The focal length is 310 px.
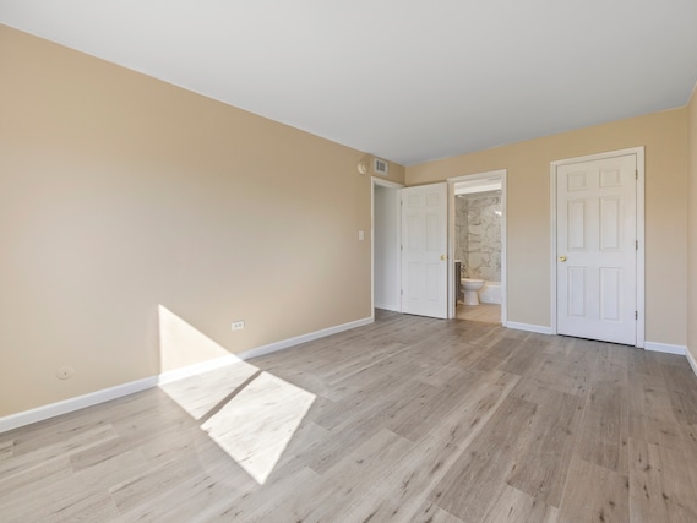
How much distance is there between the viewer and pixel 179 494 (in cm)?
144

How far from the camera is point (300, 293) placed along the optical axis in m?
3.66

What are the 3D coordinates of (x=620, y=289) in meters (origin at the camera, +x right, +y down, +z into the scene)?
(3.02, 0.31, 3.30)

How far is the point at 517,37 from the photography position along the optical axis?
1.99 meters

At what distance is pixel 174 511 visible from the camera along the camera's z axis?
4.42 ft

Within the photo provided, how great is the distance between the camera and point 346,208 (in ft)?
13.7

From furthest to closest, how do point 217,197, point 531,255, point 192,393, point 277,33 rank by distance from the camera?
1. point 531,255
2. point 217,197
3. point 192,393
4. point 277,33

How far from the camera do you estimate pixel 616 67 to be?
7.59 feet

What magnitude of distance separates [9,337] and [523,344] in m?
4.37

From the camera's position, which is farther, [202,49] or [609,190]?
[609,190]

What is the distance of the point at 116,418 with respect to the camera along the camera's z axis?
2.11 meters

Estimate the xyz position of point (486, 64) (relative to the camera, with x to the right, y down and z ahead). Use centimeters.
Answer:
(105, -149, 229)

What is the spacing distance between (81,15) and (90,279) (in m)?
1.67

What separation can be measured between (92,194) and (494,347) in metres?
3.89

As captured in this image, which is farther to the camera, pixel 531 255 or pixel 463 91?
pixel 531 255

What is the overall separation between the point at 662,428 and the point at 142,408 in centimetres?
338

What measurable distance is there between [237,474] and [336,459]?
1.63 ft

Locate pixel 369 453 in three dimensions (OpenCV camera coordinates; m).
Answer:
(0.12, 1.04, 1.67)

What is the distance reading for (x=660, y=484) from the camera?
1.37 m

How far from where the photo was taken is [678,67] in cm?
229

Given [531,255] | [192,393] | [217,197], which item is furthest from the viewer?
[531,255]

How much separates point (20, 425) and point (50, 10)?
2551 millimetres

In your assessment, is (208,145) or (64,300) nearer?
(64,300)
